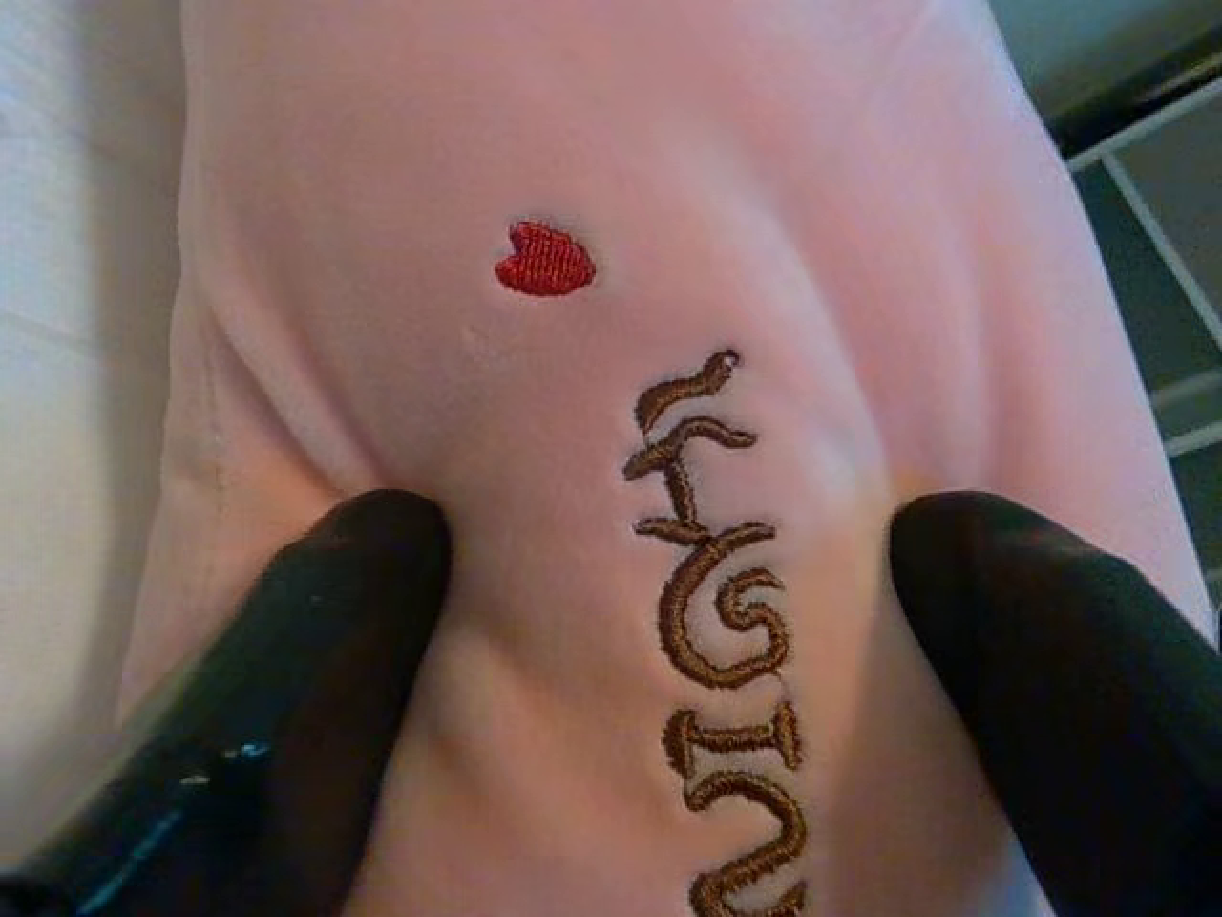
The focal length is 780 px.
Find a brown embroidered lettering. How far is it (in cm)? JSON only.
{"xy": [684, 734], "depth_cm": 7.8}
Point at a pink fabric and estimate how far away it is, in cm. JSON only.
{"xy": [821, 190], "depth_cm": 10.0}
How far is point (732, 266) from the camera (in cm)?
9.0
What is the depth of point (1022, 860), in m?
0.078
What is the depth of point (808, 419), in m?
0.089
